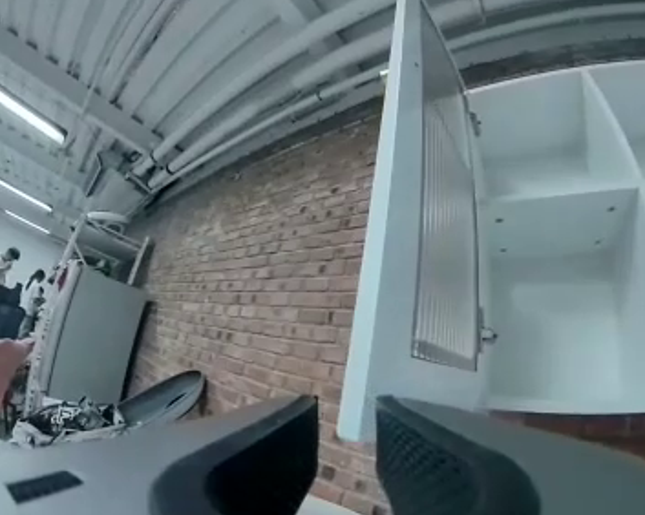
Quick one: depth of the white cabinet door at (x=404, y=221)? Answer in centimeters. 16
Which is farther away in this picture, the point at (x=253, y=77) or the point at (x=510, y=183)? point at (x=253, y=77)
What's the z-distance of the point at (x=216, y=68) from the camera? Answer in centimeters. 164
Of the point at (x=333, y=514) and the point at (x=311, y=41), which sits deeper in the scene? point at (x=311, y=41)
Of the two, the point at (x=148, y=106) and the point at (x=346, y=340), which one is farther back? point at (x=148, y=106)
Give an estimate of the distance between the white cabinet door at (x=404, y=221) and the point at (x=346, y=340). Answer in centimeters. 72
